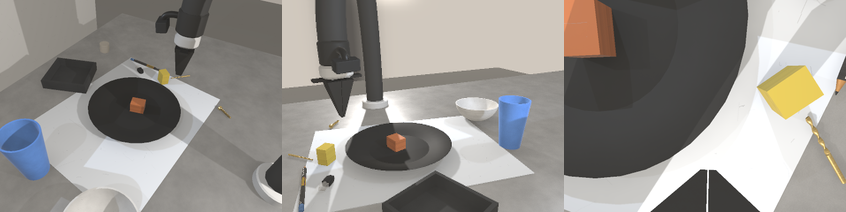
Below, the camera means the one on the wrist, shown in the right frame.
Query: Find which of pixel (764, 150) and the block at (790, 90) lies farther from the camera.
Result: Pixel (764, 150)
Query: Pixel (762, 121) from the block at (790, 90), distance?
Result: Roughly 4.7 centimeters
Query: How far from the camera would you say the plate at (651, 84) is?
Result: Roughly 18.2 centimeters
